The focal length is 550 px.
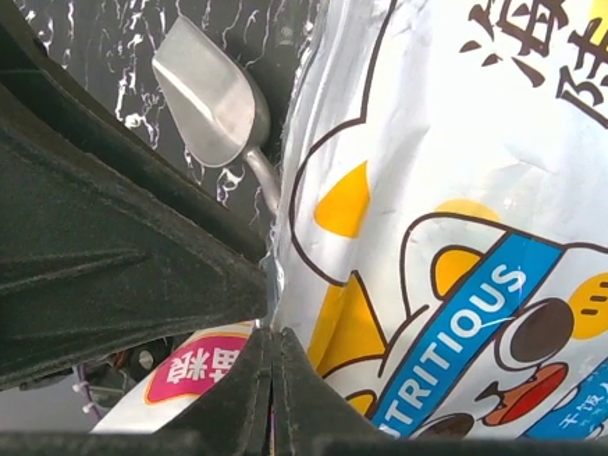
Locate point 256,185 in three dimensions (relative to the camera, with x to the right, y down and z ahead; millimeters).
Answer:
(-42, -36, 478)

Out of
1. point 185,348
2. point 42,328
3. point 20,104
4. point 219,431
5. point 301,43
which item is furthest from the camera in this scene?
point 301,43

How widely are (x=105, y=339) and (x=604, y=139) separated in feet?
0.47

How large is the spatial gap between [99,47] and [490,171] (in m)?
0.53

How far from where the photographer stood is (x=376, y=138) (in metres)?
0.15

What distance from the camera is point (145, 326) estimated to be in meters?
0.13

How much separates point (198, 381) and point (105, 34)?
1.587ft

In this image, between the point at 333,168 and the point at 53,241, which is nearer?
the point at 53,241

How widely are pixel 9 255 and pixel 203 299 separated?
4.5 centimetres

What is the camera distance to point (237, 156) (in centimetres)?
44.5

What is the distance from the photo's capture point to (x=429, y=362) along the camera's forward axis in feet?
0.56

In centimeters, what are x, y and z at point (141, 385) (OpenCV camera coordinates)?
(-6.7, 6.5, 21.8)

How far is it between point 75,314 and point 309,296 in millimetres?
62

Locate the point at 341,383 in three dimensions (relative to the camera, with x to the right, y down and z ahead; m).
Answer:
(0.012, 0.049, 0.170)

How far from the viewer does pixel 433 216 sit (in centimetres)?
15.7

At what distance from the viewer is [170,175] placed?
0.14 metres

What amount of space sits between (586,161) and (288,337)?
0.10 m

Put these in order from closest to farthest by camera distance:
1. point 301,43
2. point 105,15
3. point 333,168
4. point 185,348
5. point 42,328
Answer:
point 42,328 → point 333,168 → point 185,348 → point 301,43 → point 105,15

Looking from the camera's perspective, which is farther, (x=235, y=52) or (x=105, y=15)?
(x=105, y=15)

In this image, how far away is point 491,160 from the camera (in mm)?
153

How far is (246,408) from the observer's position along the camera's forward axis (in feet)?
0.29

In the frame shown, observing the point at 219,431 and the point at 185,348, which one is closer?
the point at 219,431

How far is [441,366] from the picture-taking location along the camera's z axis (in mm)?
171
